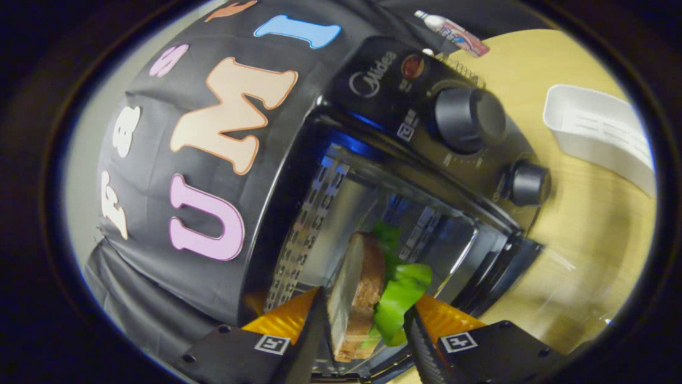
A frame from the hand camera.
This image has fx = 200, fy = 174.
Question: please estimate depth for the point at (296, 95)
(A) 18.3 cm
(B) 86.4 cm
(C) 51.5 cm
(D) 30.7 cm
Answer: C

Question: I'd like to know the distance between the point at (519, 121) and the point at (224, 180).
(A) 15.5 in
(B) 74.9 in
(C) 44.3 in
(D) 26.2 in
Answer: D

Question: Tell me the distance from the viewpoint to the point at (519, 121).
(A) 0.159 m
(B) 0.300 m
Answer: A

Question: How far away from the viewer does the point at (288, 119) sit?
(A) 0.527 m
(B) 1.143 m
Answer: A

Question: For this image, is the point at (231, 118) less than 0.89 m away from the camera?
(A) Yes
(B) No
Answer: A

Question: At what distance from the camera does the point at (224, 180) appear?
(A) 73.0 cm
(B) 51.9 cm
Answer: B

